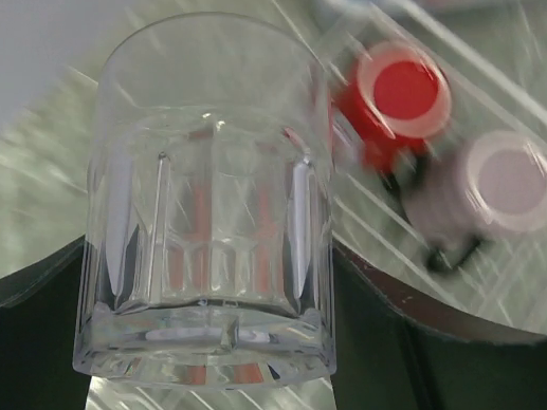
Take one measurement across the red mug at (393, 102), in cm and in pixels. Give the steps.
Real size ≈ 9.7 cm
Endpoints: (366, 52), (423, 156)
Apparent size = sqrt((423 - 366)^2 + (156 - 52)^2) = 119 px
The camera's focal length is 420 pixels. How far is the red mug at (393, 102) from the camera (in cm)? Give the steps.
Distance from the camera = focal length * real size / apparent size = 420 * 9.7 / 119 = 34.2 cm
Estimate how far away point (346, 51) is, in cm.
47.4
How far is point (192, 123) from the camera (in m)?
0.109
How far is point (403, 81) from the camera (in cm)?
32.9
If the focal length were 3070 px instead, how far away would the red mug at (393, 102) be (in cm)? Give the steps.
Distance from the camera = focal length * real size / apparent size = 3070 * 9.7 / 119 = 250.2 cm
